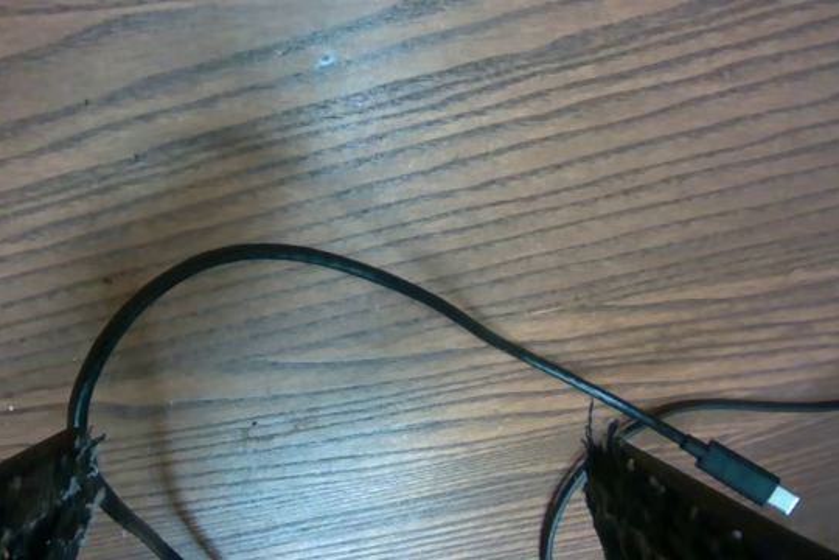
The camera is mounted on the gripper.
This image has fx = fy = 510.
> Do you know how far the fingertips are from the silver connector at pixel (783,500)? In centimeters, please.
Around 18.5 cm, I'd say.
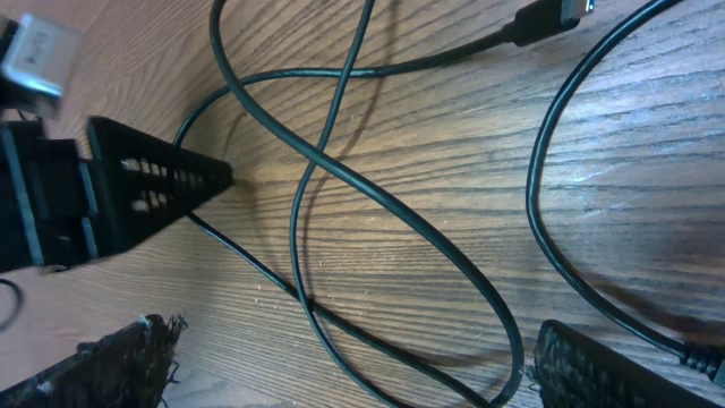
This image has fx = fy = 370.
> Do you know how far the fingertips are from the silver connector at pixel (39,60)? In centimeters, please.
Around 21.4 cm, I'd say.
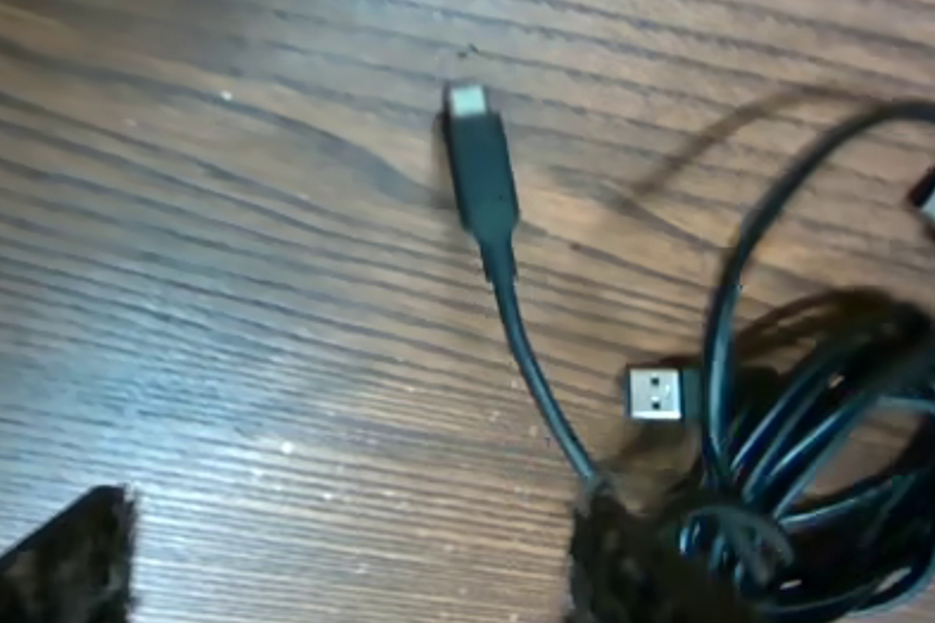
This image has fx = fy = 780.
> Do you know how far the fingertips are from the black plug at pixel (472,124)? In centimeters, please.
Around 9.4 cm, I'd say.
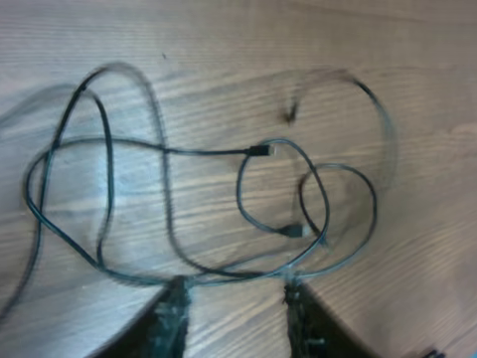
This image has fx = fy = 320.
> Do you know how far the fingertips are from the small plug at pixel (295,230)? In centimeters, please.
Around 34.1 cm, I'd say.
